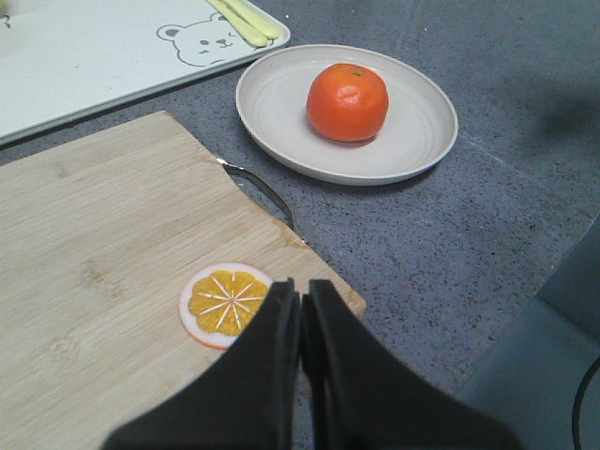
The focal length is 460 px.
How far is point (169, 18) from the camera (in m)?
0.534
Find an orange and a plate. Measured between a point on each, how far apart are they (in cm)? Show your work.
Orange: at (347, 102), depth ≈ 37.7 cm
Plate: at (417, 135), depth ≈ 43.6 cm
Difference in the image plane ≈ 7.5 cm
Depth difference = 43.6 − 37.7 = 5.9 cm
Straight-line distance = √(difference in the image plane² + depth difference²) = √(7.5² + 5.9²) = 9.5 cm
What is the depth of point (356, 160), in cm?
40.1
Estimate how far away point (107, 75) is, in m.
0.441
